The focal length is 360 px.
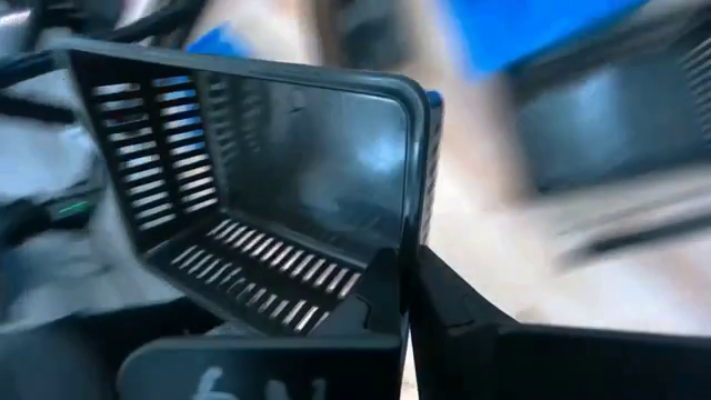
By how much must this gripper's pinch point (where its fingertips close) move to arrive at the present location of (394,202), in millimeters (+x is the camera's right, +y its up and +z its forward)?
(4, 18, 40)

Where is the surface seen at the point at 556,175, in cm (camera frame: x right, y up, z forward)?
(17.5, 2.5, 31.6)

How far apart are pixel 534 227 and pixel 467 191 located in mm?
77

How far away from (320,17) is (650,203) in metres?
0.43

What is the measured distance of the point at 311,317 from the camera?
14.4cm

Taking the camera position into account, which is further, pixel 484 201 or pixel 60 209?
pixel 60 209

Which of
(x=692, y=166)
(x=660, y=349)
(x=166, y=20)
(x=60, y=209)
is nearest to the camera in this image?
(x=660, y=349)

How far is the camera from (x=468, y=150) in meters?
0.40

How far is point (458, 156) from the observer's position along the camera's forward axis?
0.40m

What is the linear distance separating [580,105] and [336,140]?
0.852 feet

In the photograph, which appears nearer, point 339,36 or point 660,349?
point 660,349

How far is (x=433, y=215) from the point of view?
413mm

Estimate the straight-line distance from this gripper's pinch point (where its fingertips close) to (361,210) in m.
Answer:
0.05

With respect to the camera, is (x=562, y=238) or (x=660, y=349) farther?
(x=562, y=238)

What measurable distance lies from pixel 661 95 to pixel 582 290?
183mm

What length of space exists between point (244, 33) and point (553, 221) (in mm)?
512

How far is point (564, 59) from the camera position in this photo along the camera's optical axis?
12.22 inches

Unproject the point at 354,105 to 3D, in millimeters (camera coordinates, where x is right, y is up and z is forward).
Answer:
(-2, 39, 142)

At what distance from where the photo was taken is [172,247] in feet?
0.58

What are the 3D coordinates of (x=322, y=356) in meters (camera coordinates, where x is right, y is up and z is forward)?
(-0.003, -0.015, 0.034)

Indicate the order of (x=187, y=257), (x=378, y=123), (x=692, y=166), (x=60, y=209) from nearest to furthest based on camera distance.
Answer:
(x=378, y=123) → (x=187, y=257) → (x=692, y=166) → (x=60, y=209)

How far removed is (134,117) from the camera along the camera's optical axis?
157 millimetres

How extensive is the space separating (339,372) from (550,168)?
0.34 meters

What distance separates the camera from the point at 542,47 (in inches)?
10.34

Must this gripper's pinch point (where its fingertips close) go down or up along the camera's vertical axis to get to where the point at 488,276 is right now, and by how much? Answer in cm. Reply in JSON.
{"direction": "down", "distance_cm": 6.0}

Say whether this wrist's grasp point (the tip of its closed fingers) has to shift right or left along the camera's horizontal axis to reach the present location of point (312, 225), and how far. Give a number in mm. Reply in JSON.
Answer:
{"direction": "left", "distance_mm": 33}

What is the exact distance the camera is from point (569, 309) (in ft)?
1.14
